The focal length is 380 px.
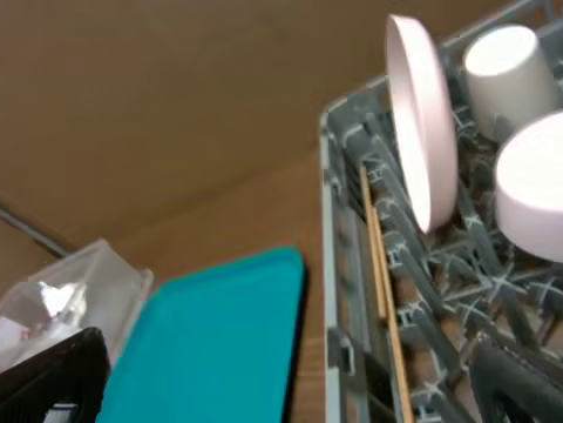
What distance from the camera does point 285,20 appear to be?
0.534 metres

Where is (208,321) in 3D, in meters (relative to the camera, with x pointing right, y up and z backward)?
(-0.096, -0.144, -0.503)

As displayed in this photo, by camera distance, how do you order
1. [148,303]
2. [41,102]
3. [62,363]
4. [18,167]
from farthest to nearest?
[18,167], [41,102], [148,303], [62,363]

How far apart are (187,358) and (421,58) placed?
421mm

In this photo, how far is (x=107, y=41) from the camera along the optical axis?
0.586 metres

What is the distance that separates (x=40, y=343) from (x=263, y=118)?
0.469 metres

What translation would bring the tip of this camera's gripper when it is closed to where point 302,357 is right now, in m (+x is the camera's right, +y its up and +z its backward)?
(0.019, -0.111, -0.283)

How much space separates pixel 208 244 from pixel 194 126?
0.689 ft

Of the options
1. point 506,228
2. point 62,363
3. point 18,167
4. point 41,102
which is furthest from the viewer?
point 18,167

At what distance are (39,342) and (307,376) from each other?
1.298ft

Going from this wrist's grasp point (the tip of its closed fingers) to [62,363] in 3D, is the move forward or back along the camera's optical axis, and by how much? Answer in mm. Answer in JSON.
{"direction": "back", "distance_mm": 17}

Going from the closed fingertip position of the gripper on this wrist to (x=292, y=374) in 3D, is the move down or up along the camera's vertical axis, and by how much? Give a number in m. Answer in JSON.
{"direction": "down", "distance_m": 0.124}

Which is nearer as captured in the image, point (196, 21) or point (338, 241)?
point (338, 241)

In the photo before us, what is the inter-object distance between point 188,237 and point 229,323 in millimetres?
275

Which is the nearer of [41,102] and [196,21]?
[196,21]

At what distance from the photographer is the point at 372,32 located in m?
0.531

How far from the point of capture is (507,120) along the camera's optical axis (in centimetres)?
33.9

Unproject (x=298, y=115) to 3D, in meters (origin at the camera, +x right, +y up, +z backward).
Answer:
(0.029, 0.159, -0.635)

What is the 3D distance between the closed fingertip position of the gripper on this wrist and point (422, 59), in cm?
22.5

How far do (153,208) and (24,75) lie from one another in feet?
1.086

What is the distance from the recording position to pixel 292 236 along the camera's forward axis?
0.525 metres

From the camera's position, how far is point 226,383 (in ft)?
1.344

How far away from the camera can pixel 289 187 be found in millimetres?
621

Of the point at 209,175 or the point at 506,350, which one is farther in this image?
the point at 209,175

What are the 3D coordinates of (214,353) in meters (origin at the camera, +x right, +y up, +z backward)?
(-0.080, -0.168, -0.454)

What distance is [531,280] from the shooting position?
0.942ft

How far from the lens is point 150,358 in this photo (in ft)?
1.702
